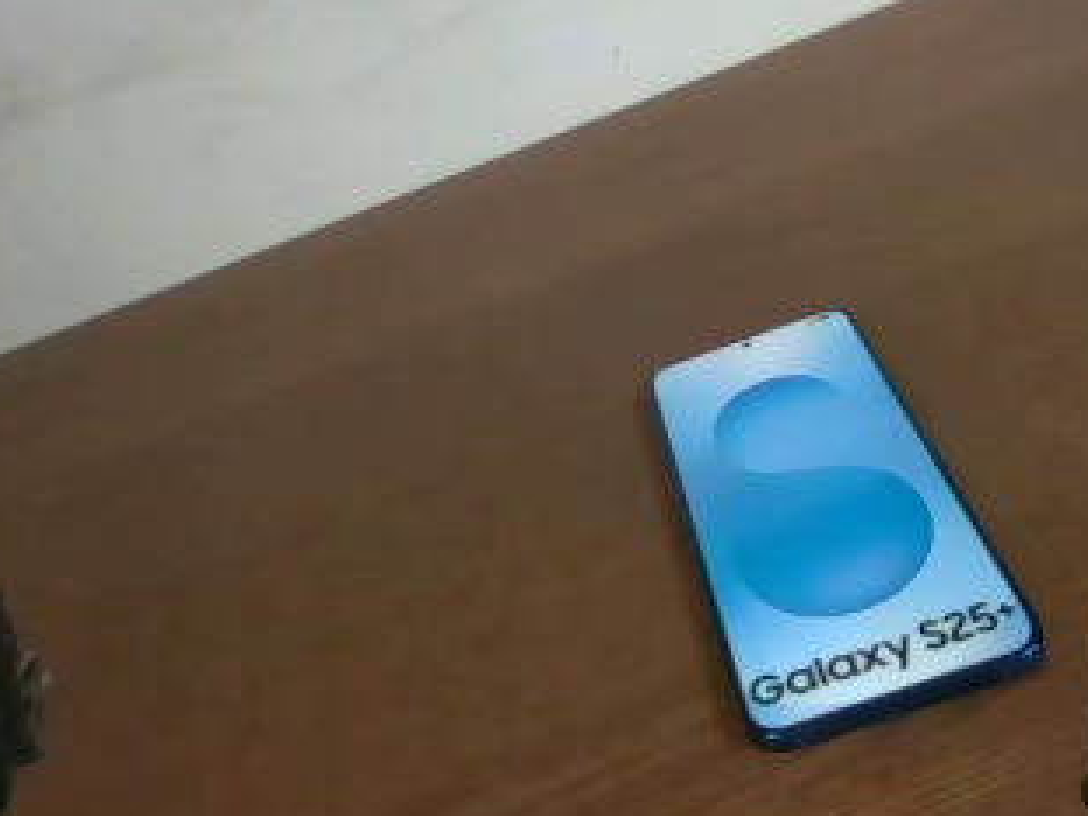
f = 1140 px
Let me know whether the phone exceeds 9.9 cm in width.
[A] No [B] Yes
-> A
